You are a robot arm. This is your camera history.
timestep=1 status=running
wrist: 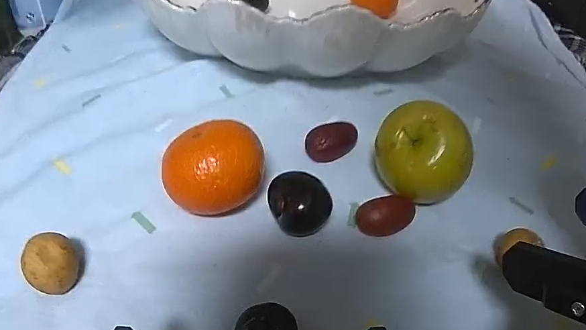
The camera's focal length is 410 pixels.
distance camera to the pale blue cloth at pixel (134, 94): 0.25 metres
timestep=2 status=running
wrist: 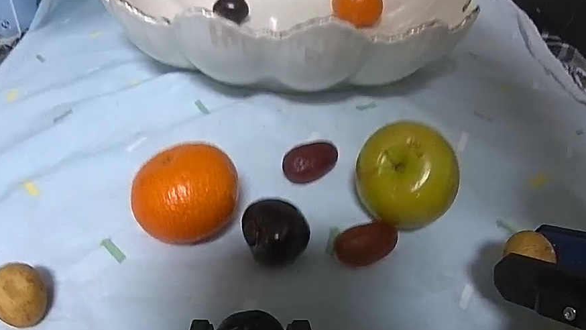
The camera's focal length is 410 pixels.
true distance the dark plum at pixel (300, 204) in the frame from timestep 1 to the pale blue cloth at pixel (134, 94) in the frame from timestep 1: 0.15 metres
